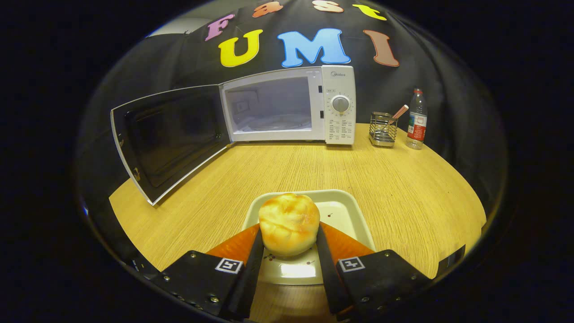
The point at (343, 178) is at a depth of 0.263 m.
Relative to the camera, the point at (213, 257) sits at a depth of 0.065 m.
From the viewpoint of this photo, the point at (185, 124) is 0.266 m away.
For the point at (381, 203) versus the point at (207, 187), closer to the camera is the point at (381, 203).
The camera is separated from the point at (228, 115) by 0.395 m.
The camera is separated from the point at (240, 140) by 0.450 m.
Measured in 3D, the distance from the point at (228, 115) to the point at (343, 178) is 0.379 m.
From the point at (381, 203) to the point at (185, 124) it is 0.432 m.
